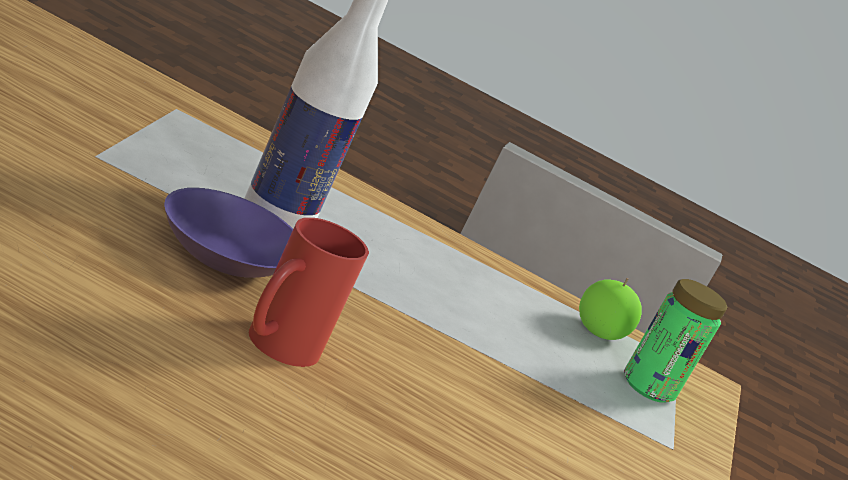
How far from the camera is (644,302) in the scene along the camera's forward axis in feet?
13.277

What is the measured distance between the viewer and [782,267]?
553.0cm

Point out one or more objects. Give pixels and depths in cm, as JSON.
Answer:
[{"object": "jar", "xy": [675, 341], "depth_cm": 135.6}, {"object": "bowl", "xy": [227, 231], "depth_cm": 129.5}]

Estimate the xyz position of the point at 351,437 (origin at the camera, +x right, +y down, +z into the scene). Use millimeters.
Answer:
(-59, 160, 1074)

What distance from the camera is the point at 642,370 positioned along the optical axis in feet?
4.522

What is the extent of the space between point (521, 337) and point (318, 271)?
353mm

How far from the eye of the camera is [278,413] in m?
1.059

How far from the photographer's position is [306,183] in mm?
1301

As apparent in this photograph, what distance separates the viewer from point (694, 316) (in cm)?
134.6

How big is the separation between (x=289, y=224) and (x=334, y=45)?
0.609 feet

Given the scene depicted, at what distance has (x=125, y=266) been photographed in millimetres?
1163

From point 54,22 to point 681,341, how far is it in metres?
0.844

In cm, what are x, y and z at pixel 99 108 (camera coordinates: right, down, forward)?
(-35.3, -14.3, 144.4)

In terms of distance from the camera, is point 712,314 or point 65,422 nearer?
point 65,422

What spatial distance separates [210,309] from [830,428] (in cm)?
340.4

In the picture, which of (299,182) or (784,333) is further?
(784,333)

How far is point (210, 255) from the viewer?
1188 mm

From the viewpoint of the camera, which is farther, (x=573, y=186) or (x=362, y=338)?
(x=573, y=186)
